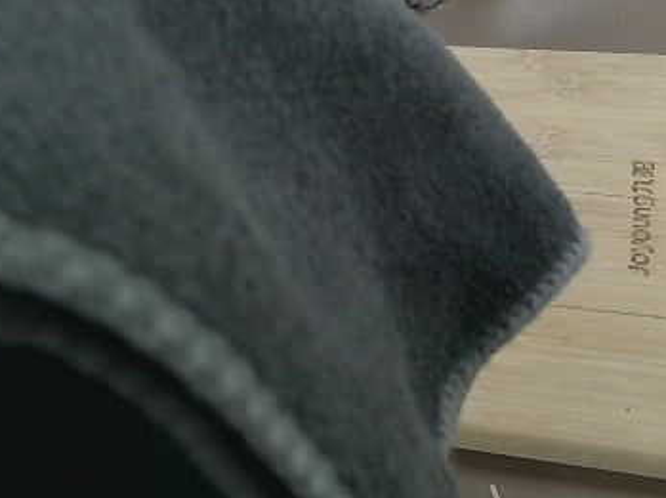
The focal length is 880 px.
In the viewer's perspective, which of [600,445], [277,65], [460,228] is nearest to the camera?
[277,65]

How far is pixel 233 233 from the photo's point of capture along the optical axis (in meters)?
0.106

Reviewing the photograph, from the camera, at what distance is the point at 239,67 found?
11.7 cm

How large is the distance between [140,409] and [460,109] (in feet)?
0.217

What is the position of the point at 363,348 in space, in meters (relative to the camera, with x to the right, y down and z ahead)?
(0.004, 0.013, 0.120)

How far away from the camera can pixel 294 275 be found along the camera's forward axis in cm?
11.5

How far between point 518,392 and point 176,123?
0.271 metres

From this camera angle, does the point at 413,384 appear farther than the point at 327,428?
Yes

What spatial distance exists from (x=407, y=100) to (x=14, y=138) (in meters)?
0.062

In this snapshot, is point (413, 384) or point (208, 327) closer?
point (208, 327)

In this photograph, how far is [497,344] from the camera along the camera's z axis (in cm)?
14.7

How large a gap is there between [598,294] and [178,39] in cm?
29.6

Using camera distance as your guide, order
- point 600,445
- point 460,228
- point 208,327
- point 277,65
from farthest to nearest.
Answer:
point 600,445
point 460,228
point 277,65
point 208,327

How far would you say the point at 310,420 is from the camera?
10.8 cm

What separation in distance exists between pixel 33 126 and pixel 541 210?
0.278 feet

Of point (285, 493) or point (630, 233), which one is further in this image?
point (630, 233)

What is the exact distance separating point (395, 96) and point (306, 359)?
1.75 inches

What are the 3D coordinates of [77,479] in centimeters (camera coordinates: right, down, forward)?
(-3.5, 3.2, 12.5)

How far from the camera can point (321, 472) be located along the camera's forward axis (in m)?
0.108

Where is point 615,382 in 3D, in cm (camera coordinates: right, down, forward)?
(11.1, 5.2, 34.5)

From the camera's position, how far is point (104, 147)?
95 millimetres

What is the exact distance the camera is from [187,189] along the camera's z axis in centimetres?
10.2

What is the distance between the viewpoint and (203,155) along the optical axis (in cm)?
10.6
